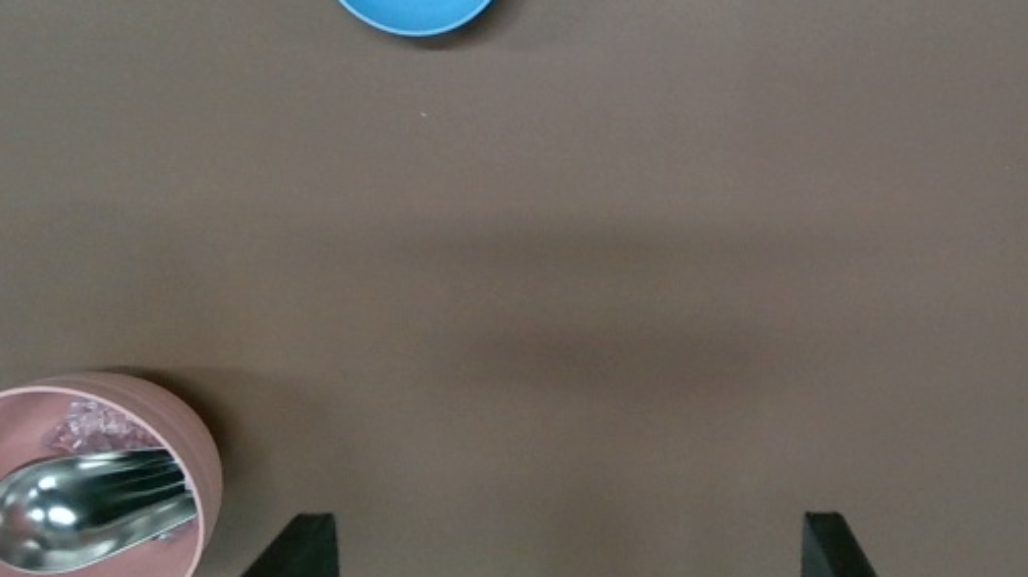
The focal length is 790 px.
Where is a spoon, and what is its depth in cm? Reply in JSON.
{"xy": [78, 508], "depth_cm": 59.4}
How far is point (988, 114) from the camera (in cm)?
58.1
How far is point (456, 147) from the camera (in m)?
0.590
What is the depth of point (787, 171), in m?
0.593
